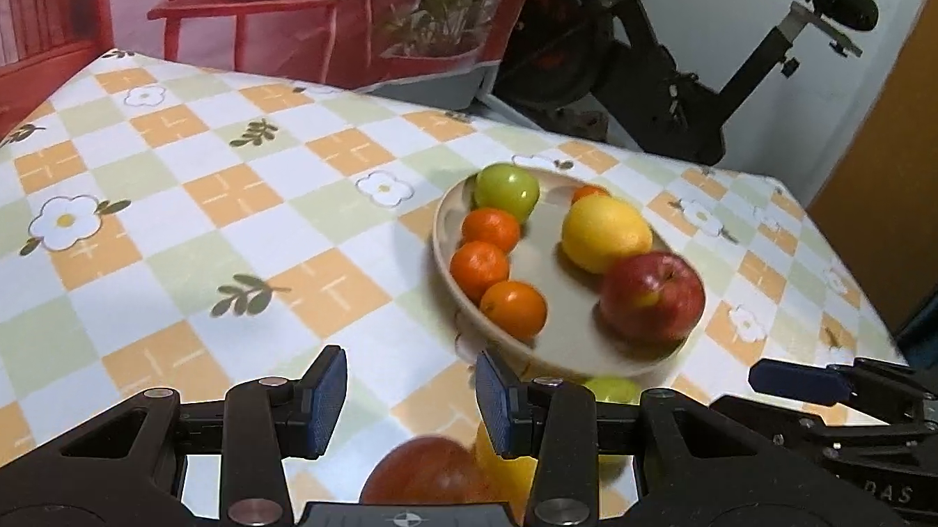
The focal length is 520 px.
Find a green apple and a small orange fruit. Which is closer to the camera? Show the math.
Green apple: pixel (509, 188), depth ≈ 36.4 cm
Small orange fruit: pixel (513, 307), depth ≈ 28.9 cm
Compare the depths: 28.9 < 36.4
Closer: small orange fruit
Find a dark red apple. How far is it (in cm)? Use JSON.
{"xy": [432, 467], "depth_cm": 18.5}
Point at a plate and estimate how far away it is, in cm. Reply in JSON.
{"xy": [575, 344], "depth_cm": 31.6}
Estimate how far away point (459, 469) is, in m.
0.19
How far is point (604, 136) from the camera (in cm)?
152.5
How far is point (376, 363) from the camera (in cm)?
28.5
